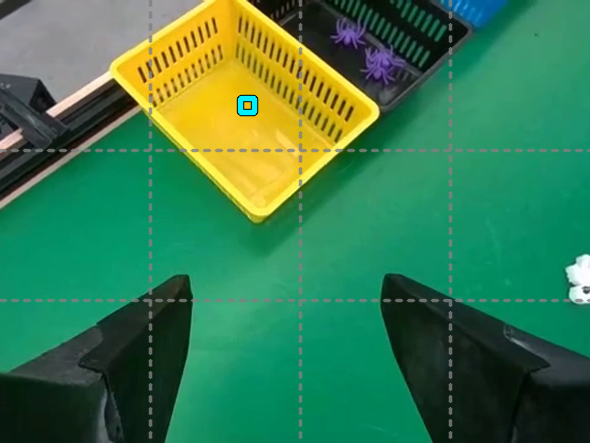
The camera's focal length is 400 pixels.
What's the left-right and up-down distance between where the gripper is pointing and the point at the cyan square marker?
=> 0.013 meters left and 0.038 meters up
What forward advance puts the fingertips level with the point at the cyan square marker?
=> ~0.233 meters
